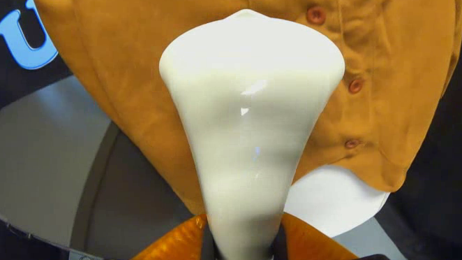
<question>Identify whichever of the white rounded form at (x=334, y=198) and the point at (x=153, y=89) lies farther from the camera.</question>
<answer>The white rounded form at (x=334, y=198).</answer>
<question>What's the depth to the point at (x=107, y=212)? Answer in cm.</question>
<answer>16 cm.</answer>
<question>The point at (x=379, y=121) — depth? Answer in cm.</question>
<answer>21 cm.</answer>
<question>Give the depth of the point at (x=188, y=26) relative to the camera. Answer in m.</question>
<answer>0.15 m.</answer>
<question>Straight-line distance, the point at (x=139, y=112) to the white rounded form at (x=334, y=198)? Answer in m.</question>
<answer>0.30 m.</answer>
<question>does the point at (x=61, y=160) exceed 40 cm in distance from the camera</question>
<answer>No.</answer>
